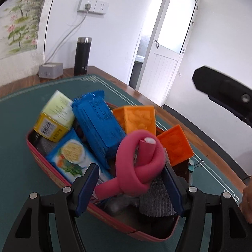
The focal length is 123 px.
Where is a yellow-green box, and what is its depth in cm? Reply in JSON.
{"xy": [54, 116], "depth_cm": 13.0}
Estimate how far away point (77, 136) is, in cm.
14.4
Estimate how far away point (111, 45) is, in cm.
64.8
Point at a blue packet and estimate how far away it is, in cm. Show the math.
Location: (98, 124)
Edges: (85, 137), (117, 120)
Size in pixels = √((117 - 85)² + (137 - 120)²) = 36 px
Real size ≈ 4.7 cm
Distance from the camera = focal length · real size / size in pixels = 123 · 4.7 / 36 = 16.1 cm
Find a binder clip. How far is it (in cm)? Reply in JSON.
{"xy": [191, 166], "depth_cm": 17.6}
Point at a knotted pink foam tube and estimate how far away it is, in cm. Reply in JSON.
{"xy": [138, 164], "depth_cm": 11.1}
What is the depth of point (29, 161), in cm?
16.7
